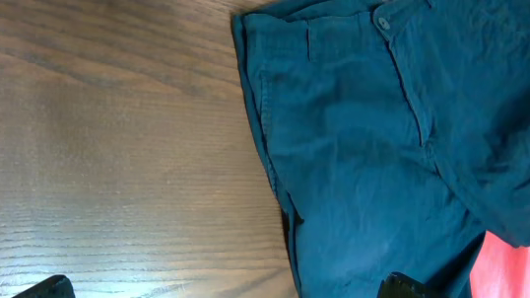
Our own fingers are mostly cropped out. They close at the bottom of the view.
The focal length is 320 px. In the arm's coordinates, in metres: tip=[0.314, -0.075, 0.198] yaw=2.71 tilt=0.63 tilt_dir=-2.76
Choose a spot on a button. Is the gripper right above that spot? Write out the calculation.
Button: at (383, 21)
Going straight down, the gripper lands at: (120, 212)
Error right in the image ≈ 0.295 m
Error up in the image ≈ 0.217 m
Image right, in the arm's axes = (cos(yaw), sin(yaw)) = (cos(2.71), sin(2.71)) = (-0.908, 0.418)
Image up, in the arm's axes = (-sin(yaw), cos(yaw)) = (-0.418, -0.908)
Move = error right × image right + error up × image up = 0.295 × (-0.908, 0.418) + 0.217 × (-0.418, -0.908) = (-0.359, -0.074) m
Goal = tip + move = (0.314, -0.075) + (-0.359, -0.074) = (-0.045, -0.149) m
Length of the move = √((-0.359)² + (-0.074)²) = 0.367 m
Lined up (within 0.02 m)? 0.367 ≥ 0.02, so no
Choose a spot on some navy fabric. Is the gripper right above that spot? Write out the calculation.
Navy fabric: at (392, 84)
Going straight down, the gripper lands at: (120, 212)
Error right in the image ≈ 0.311 m
Error up in the image ≈ 0.144 m
Image right, in the arm's axes = (cos(yaw), sin(yaw)) = (cos(2.71), sin(2.71)) = (-0.908, 0.418)
Image up, in the arm's axes = (-sin(yaw), cos(yaw)) = (-0.418, -0.908)
Move = error right × image right + error up × image up = 0.311 × (-0.908, 0.418) + 0.144 × (-0.418, -0.908) = (-0.343, -0.001) m
Goal = tip + move = (0.314, -0.075) + (-0.343, -0.001) = (-0.029, -0.076) m
Length of the move = √((-0.343)² + (-0.001)²) = 0.343 m
Lined up (within 0.02 m)? 0.343 ≥ 0.02, so no
